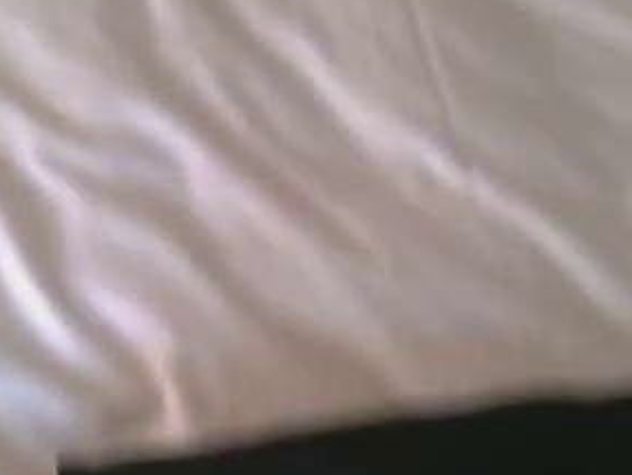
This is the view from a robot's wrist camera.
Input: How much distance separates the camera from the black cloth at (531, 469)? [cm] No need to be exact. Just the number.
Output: 39
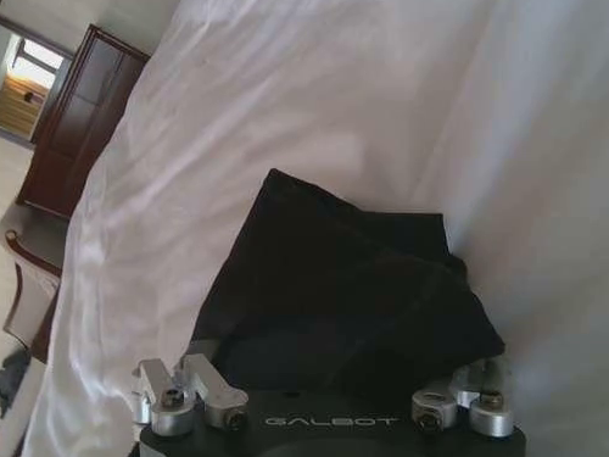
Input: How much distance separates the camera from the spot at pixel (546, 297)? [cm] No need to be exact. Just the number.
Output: 15
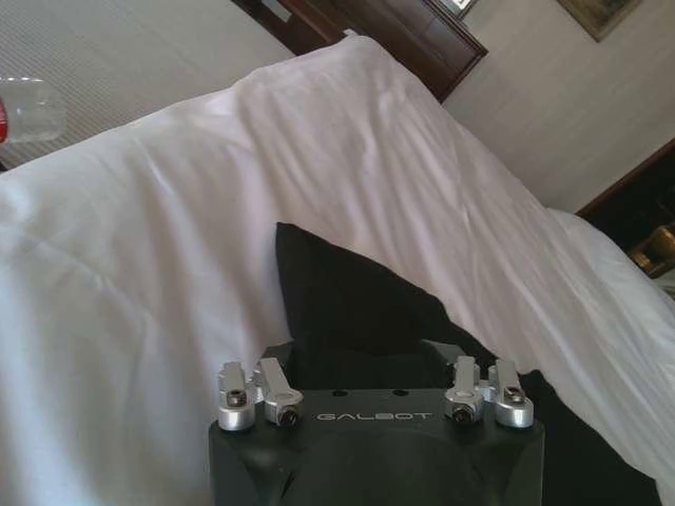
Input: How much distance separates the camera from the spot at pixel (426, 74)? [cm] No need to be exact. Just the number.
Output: 279
